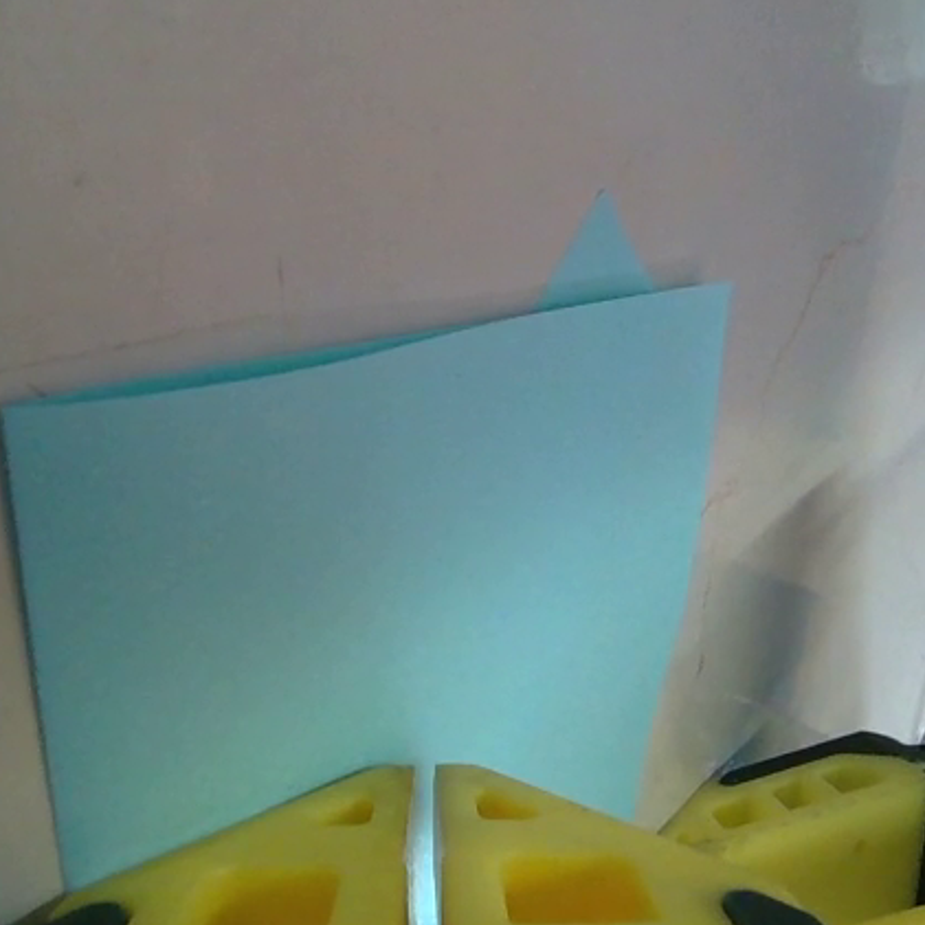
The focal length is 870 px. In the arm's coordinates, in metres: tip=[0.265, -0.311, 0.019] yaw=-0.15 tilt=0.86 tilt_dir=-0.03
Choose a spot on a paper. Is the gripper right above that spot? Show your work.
Paper: at (363, 554)
Where the gripper would land: (395, 792)
Offset right in the image ≈ -0.005 m
Offset up in the image ≈ 0.031 m
Image right, in the arm's axes = (cos(yaw), sin(yaw)) = (cos(-0.15), sin(-0.15)) = (0.989, -0.149)
Image up, in the arm's axes = (-sin(yaw), cos(yaw)) = (0.149, 0.989)
Move = offset right · image right + offset up · image up = -0.005 · (0.989, -0.149) + 0.031 · (0.149, 0.989) = (0.000, 0.031) m
New position = tip + move = (0.265, -0.311) + (0.000, 0.031) = (0.265, -0.280) m
Length of the move = √(0.000² + 0.031²) = 0.031 m
Lined up (within 0.02 m)? 0.031 ≥ 0.02, so no
